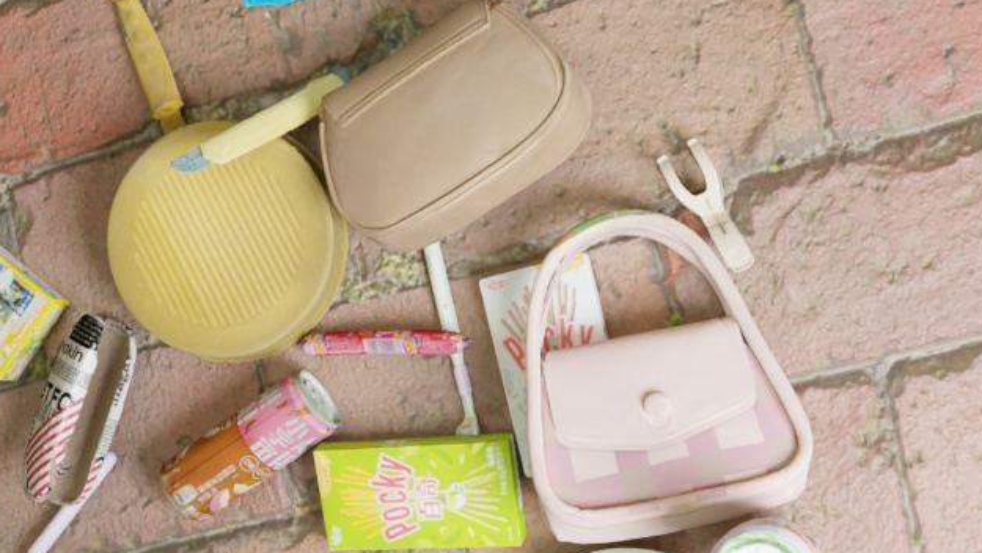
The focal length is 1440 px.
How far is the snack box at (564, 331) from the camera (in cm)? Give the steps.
Opposite edges: (482, 277), (527, 473)
Physical size ≈ 15.2 cm
Size in the image = √((527 - 482)² + (473 - 277)²) = 201 px
Depth = focal length × physical size / size in the image = 1440 × 15.2 / 201 = 108.9 cm
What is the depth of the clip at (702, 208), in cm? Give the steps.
Opposite edges: (686, 140), (751, 264)
Physical size ≈ 10.2 cm
Size in the image = √((751 - 686)² + (264 - 140)²) = 140 px
Depth = focal length × physical size / size in the image = 1440 × 10.2 / 140 = 104.9 cm
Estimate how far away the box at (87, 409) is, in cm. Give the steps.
Opposite edges: (107, 318), (49, 504)
Physical size ≈ 16.3 cm
Size in the image = √((107 - 49)² + (504 - 318)²) = 195 px
Depth = focal length × physical size / size in the image = 1440 × 16.3 / 195 = 120.4 cm
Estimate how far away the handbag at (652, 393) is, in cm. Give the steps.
Opposite edges: (646, 210), (646, 539)
Physical size ≈ 23.5 cm
Size in the image = 539 - 210 = 329 px
Depth = focal length × physical size / size in the image = 1440 × 23.5 / 329 = 102.9 cm
